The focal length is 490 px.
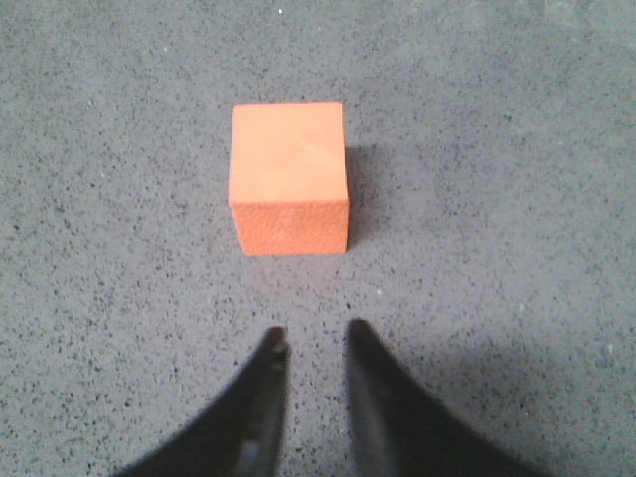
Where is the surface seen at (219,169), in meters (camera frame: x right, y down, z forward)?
(-0.062, -0.037, 0.318)

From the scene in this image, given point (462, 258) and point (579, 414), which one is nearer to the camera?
point (579, 414)

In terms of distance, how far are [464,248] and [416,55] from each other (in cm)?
16.5

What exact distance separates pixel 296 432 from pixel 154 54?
0.950ft

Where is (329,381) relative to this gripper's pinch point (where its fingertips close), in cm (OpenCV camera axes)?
(0.5, 4.7, 13.3)

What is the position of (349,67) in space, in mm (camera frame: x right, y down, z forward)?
(26, -119, 365)

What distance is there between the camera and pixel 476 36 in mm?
379

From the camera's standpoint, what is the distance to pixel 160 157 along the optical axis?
0.324m

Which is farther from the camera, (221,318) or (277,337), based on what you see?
(221,318)

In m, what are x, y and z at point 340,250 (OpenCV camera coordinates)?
(0.015, 0.014, 0.283)

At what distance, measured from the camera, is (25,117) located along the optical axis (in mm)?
342

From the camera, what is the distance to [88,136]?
13.09 inches

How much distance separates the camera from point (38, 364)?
255 mm

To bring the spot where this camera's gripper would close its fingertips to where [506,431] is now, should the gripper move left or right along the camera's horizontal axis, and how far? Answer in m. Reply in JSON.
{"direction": "right", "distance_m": 0.089}

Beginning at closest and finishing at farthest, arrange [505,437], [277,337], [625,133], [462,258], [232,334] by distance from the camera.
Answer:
[277,337], [505,437], [232,334], [462,258], [625,133]

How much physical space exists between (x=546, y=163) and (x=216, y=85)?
0.761 feet

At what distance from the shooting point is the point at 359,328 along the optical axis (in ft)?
0.355

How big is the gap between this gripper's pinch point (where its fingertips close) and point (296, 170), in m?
0.140

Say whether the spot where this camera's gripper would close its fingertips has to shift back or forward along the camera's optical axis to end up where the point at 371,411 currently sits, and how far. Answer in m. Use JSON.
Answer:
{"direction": "back", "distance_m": 0.037}

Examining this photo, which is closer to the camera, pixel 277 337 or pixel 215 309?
pixel 277 337

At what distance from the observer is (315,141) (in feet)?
0.826

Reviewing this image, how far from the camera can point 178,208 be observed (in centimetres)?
30.3

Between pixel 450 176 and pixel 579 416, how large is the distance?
5.93 inches

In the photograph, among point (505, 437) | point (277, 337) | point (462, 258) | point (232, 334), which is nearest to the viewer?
point (277, 337)

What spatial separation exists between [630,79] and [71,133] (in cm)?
39.5

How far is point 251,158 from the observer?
247 millimetres

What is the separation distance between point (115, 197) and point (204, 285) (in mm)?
87
